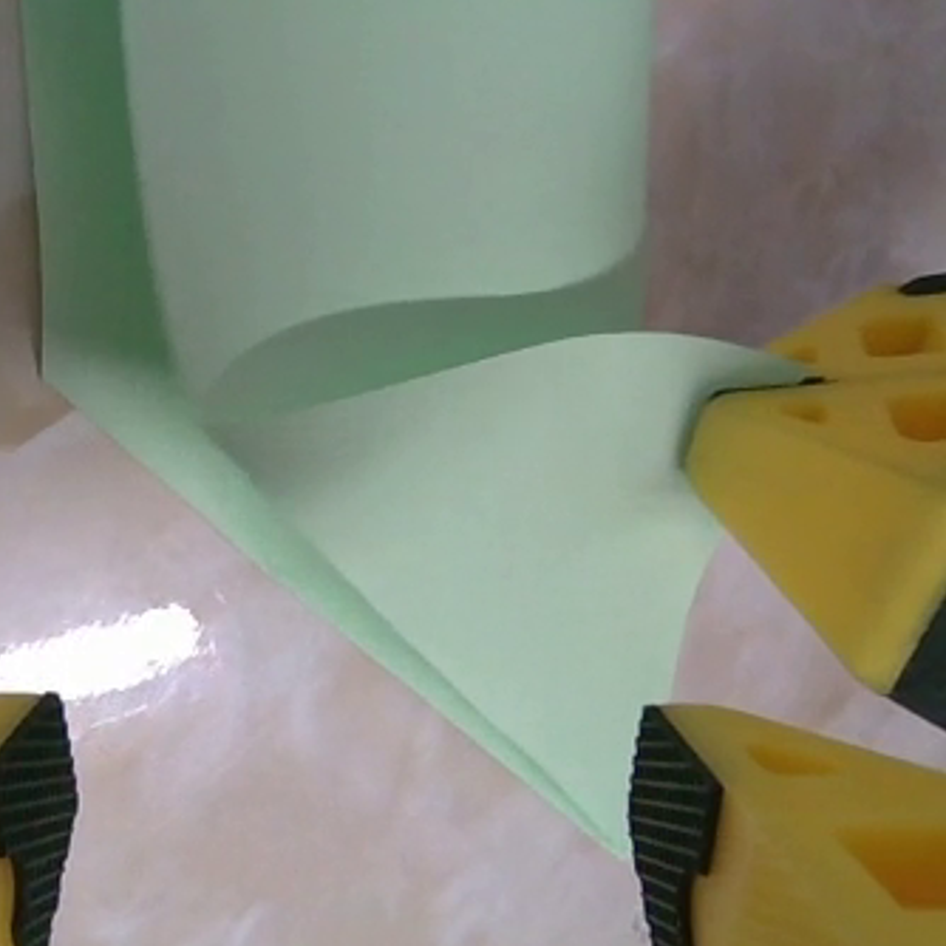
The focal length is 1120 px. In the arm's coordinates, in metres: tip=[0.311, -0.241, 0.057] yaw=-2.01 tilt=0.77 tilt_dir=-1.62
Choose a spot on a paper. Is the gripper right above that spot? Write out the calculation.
Paper: pixel (363, 80)
Spot straight below the gripper: (97, 598)
Gap right in the image ≈ 0.038 m
Gap up in the image ≈ 0.058 m
Image right, in the arm's axes = (cos(yaw), sin(yaw)) = (cos(-2.01), sin(-2.01)) = (-0.425, -0.905)
Image up, in the arm's axes = (-sin(yaw), cos(yaw)) = (0.905, -0.425)
Move = gap right × image right + gap up × image up = 0.038 × (-0.425, -0.905) + 0.058 × (0.905, -0.425) = (0.036, -0.059) m
Goal = tip + move = (0.311, -0.241) + (0.036, -0.059) = (0.347, -0.300) m
Distance to move = √(0.036² + (-0.059)²) = 0.069 m
Lined up (within 0.02 m)? 0.069 ≥ 0.02, so no
